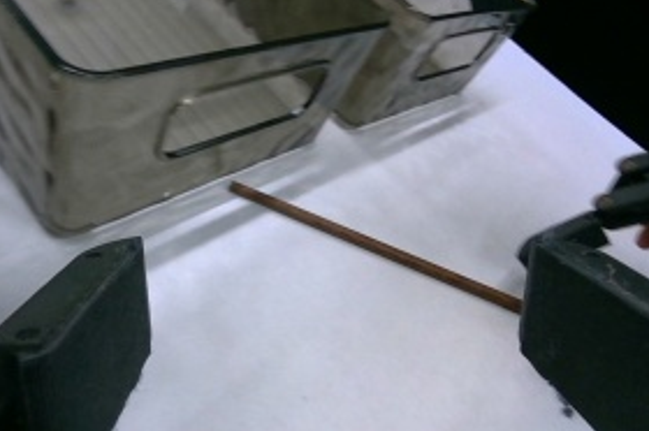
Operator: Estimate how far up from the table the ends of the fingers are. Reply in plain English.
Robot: To bring its tips level with the table, the hand must descend 85 mm.
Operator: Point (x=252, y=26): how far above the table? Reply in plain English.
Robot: Measured up from the table, point (x=252, y=26) is at 17 mm.
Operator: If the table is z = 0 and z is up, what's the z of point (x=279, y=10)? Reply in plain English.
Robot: Measured up from the table, point (x=279, y=10) is at 37 mm.
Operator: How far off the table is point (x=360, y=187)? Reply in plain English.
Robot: Measured up from the table, point (x=360, y=187) is at 0 mm.
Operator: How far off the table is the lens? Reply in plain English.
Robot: The lens's height over the table is 166 mm.
